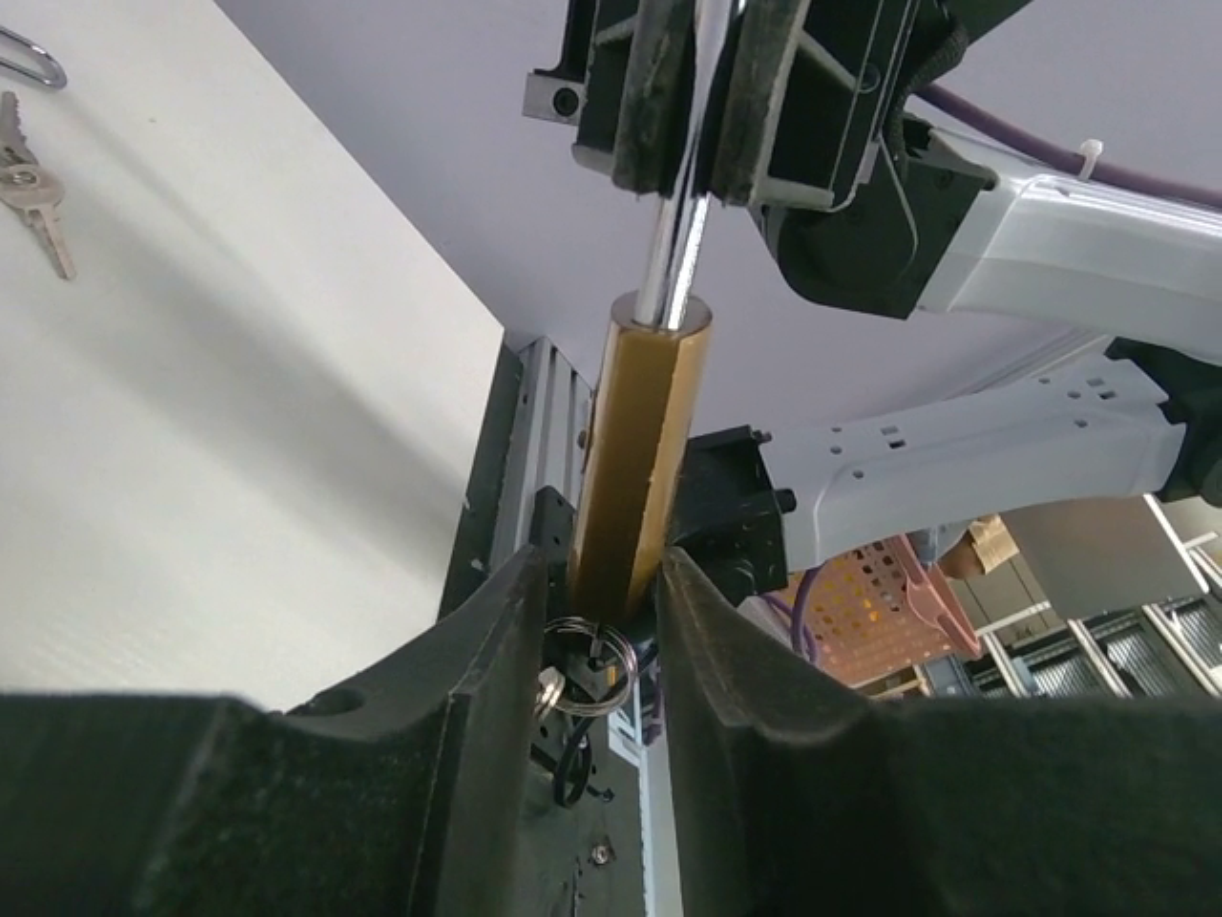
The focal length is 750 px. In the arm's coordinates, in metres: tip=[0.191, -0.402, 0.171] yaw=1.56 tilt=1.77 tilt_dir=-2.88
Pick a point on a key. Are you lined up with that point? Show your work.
Key: at (31, 190)
Spot straight below the gripper: (114, 840)
Error right in the picture ≈ -0.158 m
Error up in the picture ≈ 0.173 m
Picture right, in the arm's axes = (cos(yaw), sin(yaw)) = (cos(1.56), sin(1.56)) = (0.011, 1.000)
Picture up, in the arm's axes = (-sin(yaw), cos(yaw)) = (-1.000, 0.011)
Move = error right × picture right + error up × picture up = -0.158 × (0.011, 1.000) + 0.173 × (-1.000, 0.011) = (-0.175, -0.156) m
Target = tip + move = (0.191, -0.402) + (-0.175, -0.156) = (0.016, -0.558) m
Distance to move = √((-0.175)² + (-0.156)²) = 0.234 m
Lined up (within 0.02 m)? 0.234 ≥ 0.02, so no
